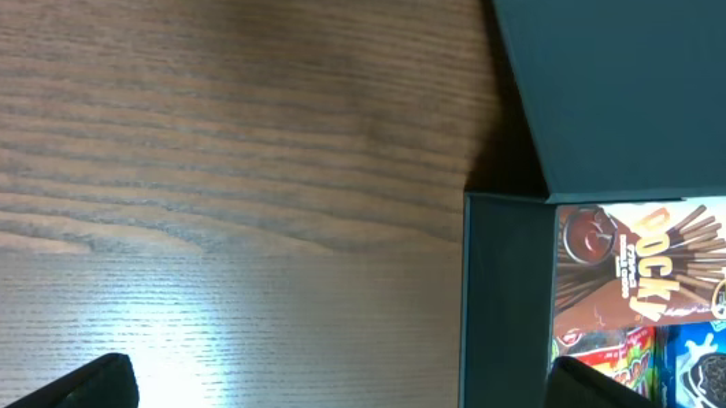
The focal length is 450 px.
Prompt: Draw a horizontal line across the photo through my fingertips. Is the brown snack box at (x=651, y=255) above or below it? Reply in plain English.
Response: In the photo, the brown snack box at (x=651, y=255) is above the fingertips.

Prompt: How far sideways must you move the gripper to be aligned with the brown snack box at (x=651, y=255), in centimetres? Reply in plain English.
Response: The lateral move that lines the hand up with the brown snack box at (x=651, y=255) is 17.7 centimetres to the right.

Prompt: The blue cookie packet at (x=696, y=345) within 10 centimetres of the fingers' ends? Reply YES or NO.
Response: NO.

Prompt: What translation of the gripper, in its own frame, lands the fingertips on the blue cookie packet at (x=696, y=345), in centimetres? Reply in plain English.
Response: The TCP reaches the blue cookie packet at (x=696, y=345) after a tool-frame translation of 23.3 centimetres to the right, 12.6 centimetres down and 15.0 centimetres forward.

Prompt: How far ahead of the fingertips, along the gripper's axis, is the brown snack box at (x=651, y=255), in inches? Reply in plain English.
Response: The forward distance from the fingertips along the gripper's pointing direction to the brown snack box at (x=651, y=255) is 5.7 inches.

